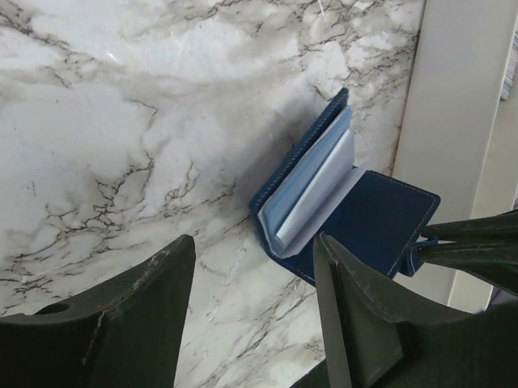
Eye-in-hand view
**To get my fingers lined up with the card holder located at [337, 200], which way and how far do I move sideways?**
right by 5.1 centimetres

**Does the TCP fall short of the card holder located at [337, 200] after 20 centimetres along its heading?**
no

